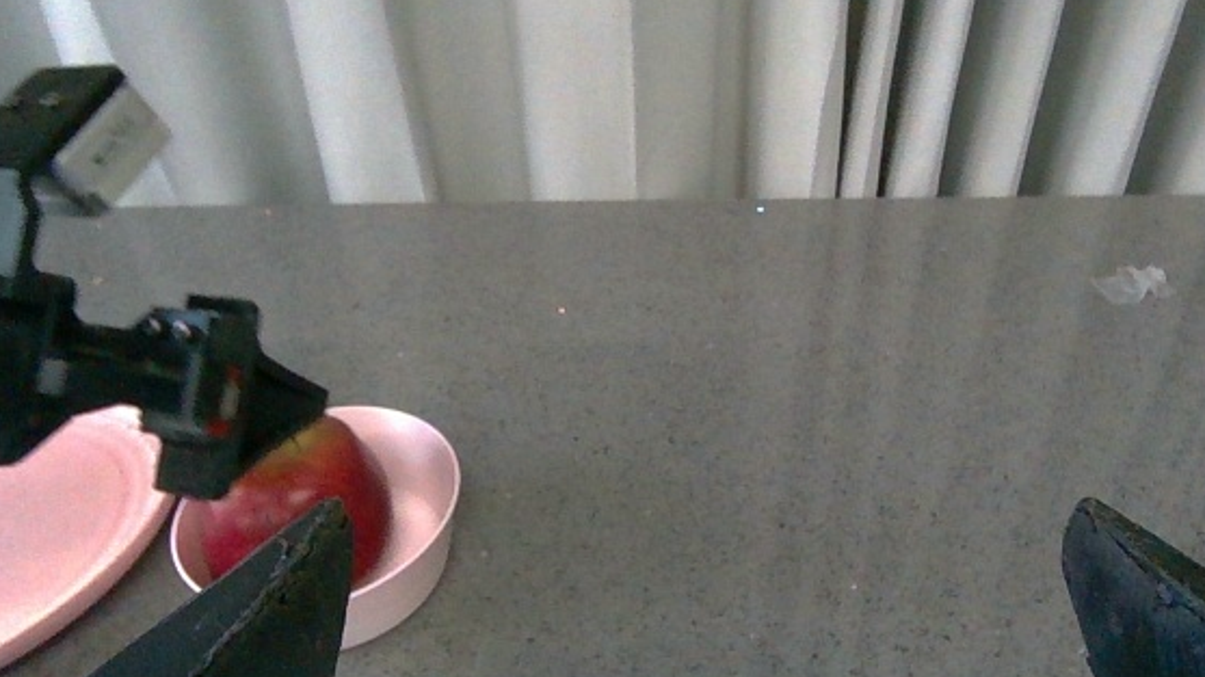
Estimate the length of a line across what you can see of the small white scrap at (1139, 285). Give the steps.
Actual size: about 5.3 cm
Edge pixels: (1095, 285), (1169, 285)
Size in pixels = 1169 - 1095 = 74 px
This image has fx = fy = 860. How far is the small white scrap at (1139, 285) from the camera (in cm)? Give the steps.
Distance from the camera = focal length * actual size / size in pixels = 860 * 5.3 / 74 = 61.6 cm
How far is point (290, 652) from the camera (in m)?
0.084
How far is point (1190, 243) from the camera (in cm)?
66.6
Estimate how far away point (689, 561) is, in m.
0.398
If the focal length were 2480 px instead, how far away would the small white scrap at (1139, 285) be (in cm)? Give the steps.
Distance from the camera = focal length * actual size / size in pixels = 2480 * 5.3 / 74 = 177.6 cm
